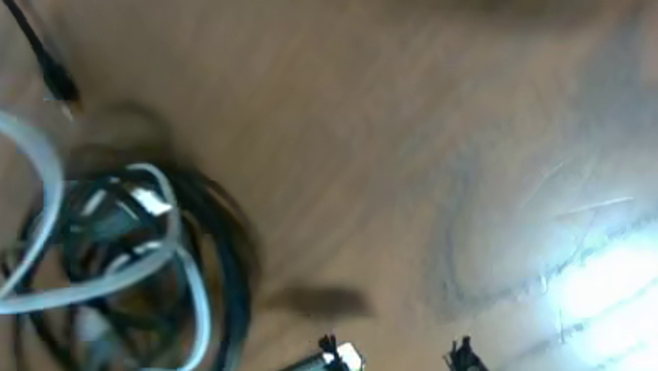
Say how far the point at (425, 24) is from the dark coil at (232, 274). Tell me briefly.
About 5.7 in apart.
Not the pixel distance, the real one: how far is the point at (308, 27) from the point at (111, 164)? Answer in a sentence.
They're about 5.3 in apart.
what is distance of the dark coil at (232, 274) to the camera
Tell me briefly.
10.2 in from the camera.
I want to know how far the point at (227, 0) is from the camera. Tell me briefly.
8.6 in from the camera.
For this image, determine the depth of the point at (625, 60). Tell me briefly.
Estimated at 6.2 in.
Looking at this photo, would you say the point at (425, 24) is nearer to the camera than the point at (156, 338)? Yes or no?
yes
